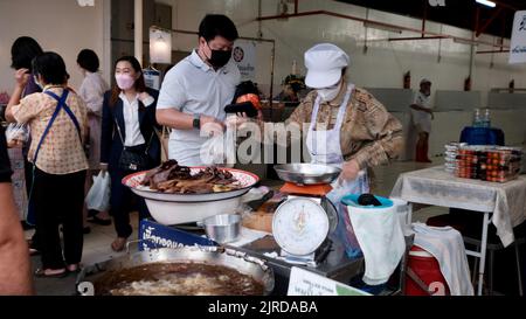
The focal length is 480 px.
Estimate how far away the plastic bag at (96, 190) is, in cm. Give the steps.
Opposite edges: (101, 170), (98, 211)
True span ≈ 35.2 cm
Span in pixels = √((101 − 98)² + (211 − 170)²) = 41 px
Depth = focal length × true span / span in pixels = 480 × 35.2 / 41 = 412.1 cm
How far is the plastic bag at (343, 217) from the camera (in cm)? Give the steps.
Opposite edges: (360, 172), (350, 257)
True span ≈ 28.7 cm
Span in pixels = √((360 − 350)² + (257 − 172)²) = 86 px
Depth = focal length × true span / span in pixels = 480 × 28.7 / 86 = 160.2 cm
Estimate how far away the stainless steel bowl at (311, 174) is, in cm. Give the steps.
Opposite edges: (275, 171), (340, 171)
True span ≈ 21.5 cm
Span in pixels = 340 − 275 = 65 px
Depth = focal length × true span / span in pixels = 480 × 21.5 / 65 = 158.8 cm
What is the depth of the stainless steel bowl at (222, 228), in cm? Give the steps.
Opposite edges: (203, 225), (240, 225)
True span ≈ 13.0 cm
Span in pixels = 240 − 203 = 37 px
Depth = focal length × true span / span in pixels = 480 × 13.0 / 37 = 168.6 cm
